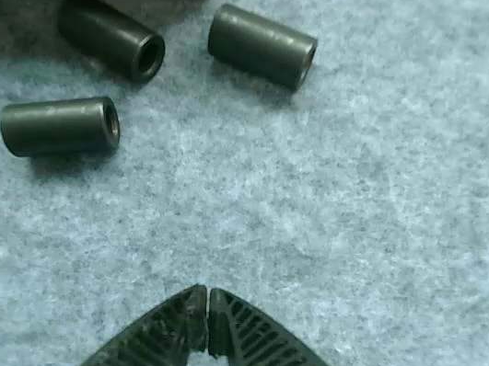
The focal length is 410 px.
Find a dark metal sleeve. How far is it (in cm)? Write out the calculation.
Position in the image: (245, 40)
Opposite edges: (211, 27), (310, 65)
Apparent size = √((310 − 211)² + (65 − 27)²) = 106 px
Real size ≈ 3.5 cm
Distance from the camera = focal length × real size / apparent size = 410 × 3.5 / 106 = 13.5 cm
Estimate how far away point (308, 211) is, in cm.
14.1
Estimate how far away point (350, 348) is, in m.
0.133
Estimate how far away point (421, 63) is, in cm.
14.8
